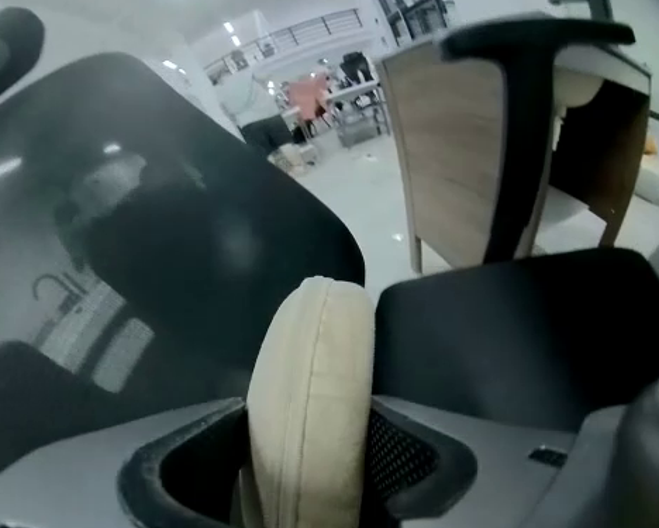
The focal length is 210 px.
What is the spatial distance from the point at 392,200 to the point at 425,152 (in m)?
1.019

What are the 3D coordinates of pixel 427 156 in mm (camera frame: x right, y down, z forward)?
(249, -270, 502)

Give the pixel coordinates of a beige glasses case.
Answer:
[311, 423]

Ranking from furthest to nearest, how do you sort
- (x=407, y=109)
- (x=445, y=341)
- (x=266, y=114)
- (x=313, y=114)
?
(x=313, y=114)
(x=266, y=114)
(x=407, y=109)
(x=445, y=341)

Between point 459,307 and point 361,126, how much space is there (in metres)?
3.645

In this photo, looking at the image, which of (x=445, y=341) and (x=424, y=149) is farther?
(x=424, y=149)

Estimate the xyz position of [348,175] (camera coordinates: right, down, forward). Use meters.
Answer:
(0.213, -0.938, 2.205)

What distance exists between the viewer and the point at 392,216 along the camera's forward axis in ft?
4.394

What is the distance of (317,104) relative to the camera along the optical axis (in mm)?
2946

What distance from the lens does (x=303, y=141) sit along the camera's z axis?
3092 millimetres

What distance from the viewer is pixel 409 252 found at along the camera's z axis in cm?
104.5

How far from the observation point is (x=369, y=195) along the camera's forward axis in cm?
168.0

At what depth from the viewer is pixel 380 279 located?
0.991 metres

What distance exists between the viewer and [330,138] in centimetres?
334.5

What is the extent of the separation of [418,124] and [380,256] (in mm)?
703

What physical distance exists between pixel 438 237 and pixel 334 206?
4.064ft

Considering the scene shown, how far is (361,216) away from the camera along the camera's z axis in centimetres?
148.0

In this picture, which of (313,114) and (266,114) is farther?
(313,114)
